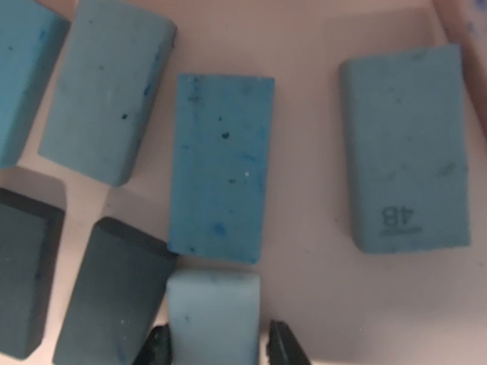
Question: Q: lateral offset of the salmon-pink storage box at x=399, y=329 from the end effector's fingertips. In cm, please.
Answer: right by 5.4 cm

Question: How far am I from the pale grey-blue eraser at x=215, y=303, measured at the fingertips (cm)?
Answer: roughly 1.3 cm

